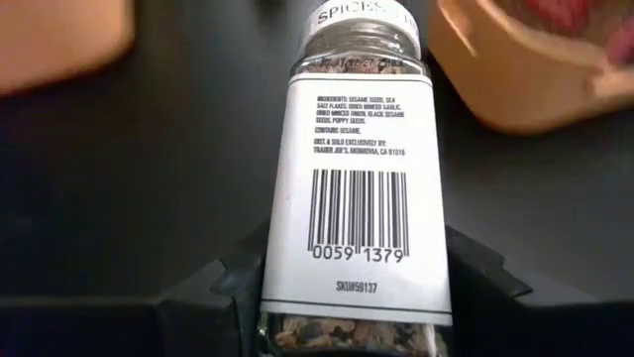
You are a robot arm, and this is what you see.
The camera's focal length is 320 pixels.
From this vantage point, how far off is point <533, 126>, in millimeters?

151mm

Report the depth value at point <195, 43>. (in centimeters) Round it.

21cm

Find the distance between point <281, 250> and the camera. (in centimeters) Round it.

7cm

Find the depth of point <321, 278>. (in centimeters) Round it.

7cm

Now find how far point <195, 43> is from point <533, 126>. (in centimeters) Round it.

20cm

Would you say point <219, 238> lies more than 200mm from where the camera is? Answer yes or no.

No

